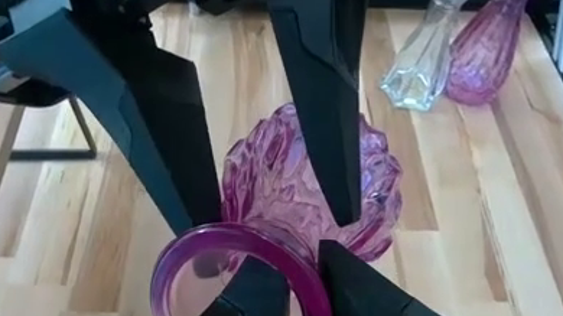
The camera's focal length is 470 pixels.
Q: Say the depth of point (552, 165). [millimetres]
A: Maybe 465 mm.
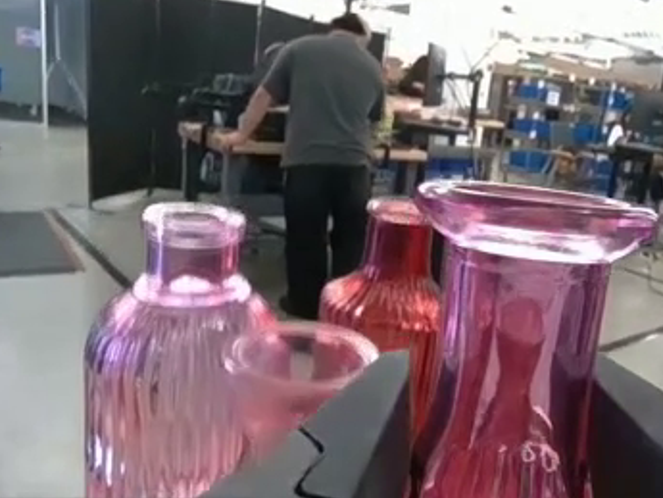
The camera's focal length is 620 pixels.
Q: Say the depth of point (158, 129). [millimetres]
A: Maybe 4948 mm.
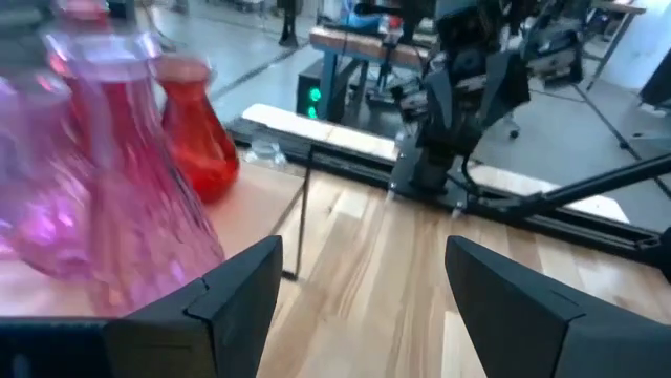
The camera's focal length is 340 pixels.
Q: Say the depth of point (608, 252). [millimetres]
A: Maybe 522 mm.
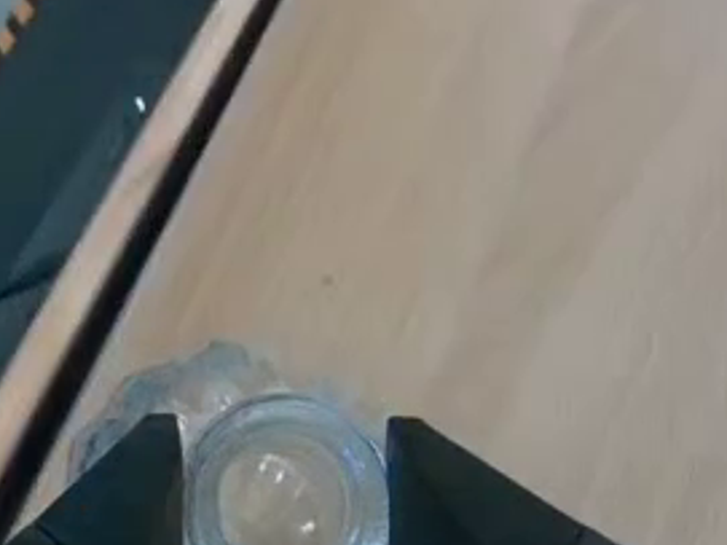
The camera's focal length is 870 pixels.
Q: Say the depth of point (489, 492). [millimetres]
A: Maybe 85 mm.
